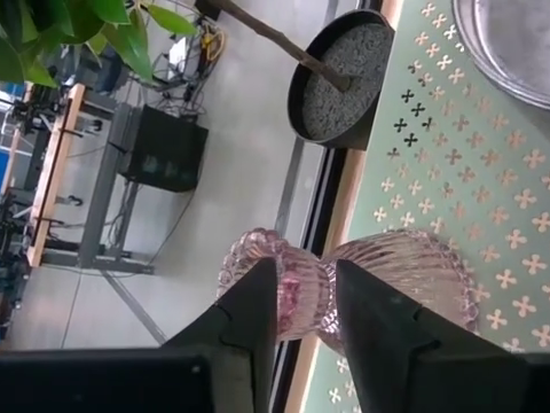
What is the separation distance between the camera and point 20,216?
247.7cm

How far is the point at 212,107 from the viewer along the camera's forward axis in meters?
2.548

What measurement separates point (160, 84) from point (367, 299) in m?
3.159

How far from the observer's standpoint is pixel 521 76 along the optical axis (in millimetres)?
73

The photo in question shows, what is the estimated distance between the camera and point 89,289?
327.9 cm

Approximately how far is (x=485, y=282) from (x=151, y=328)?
8.033 ft

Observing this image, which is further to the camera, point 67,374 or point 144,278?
point 144,278

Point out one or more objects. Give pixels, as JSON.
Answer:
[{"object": "pink glass holder", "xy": [409, 281]}]

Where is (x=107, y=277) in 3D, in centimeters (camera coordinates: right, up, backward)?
(-139.8, -58.6, -306.6)

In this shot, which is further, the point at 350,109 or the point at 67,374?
the point at 350,109

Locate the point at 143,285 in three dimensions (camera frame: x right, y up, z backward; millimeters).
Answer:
(-928, -554, -2607)

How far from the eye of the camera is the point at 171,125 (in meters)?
2.381

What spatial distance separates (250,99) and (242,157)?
1.223 feet

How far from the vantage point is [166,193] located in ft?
8.997

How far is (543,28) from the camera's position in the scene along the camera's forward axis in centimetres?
7.2

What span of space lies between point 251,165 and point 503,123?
1.865m

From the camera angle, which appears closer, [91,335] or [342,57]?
[342,57]

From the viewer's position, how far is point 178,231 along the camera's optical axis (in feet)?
8.041
